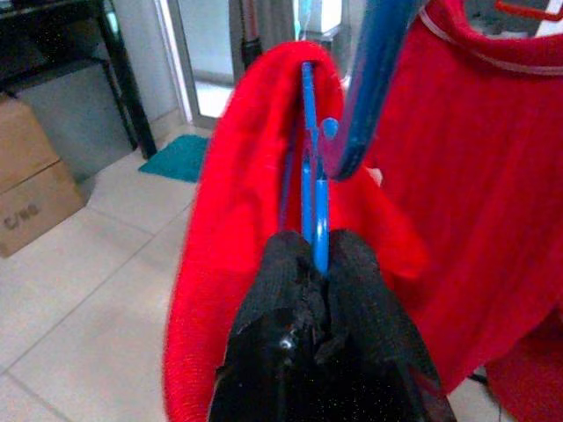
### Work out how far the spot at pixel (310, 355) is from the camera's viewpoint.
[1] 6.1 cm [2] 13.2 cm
[1] 6.1 cm

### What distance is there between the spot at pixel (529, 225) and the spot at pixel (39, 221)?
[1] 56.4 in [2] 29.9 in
[1] 56.4 in

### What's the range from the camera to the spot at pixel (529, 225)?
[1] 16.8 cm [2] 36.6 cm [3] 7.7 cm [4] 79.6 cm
[2] 36.6 cm

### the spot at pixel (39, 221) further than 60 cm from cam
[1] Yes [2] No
[1] Yes

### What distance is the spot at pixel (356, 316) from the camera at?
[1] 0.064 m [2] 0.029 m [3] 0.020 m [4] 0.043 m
[1] 0.064 m

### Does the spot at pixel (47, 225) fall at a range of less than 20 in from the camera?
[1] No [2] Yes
[1] No

